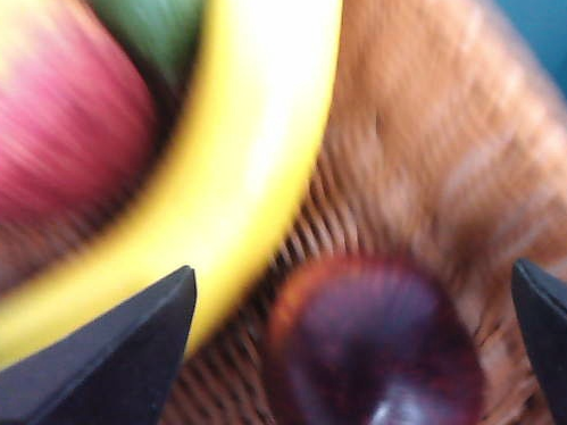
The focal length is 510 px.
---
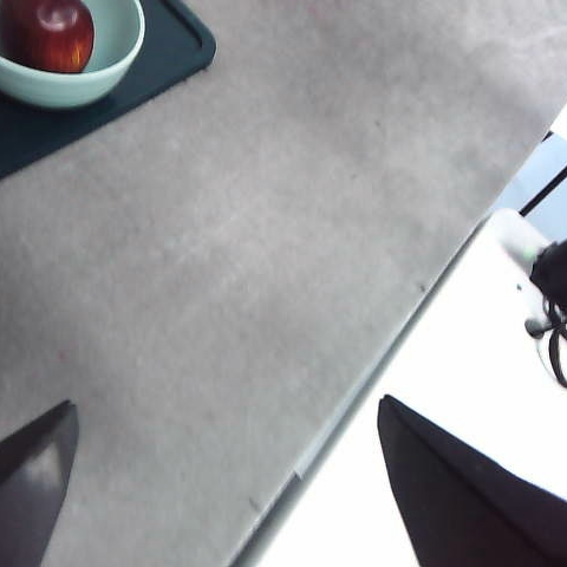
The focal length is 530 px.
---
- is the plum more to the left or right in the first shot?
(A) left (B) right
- B
